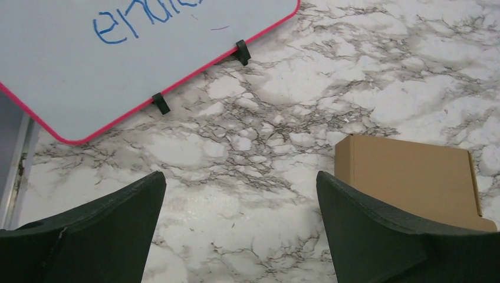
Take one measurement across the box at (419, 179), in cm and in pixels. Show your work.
Physical size ≈ 18.9 cm
Endpoints: (335, 165), (477, 190)
Size in pixels = √((477 - 335)² + (190 - 165)²) = 144 px
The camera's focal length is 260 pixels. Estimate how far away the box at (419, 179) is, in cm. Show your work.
Depth = focal length × physical size / size in pixels = 260 × 18.9 / 144 = 34.1 cm
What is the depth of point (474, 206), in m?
0.34
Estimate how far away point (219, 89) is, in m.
0.41
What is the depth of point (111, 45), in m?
0.31
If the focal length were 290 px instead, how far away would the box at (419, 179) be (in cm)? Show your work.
Depth = focal length × physical size / size in pixels = 290 × 18.9 / 144 = 38.1 cm
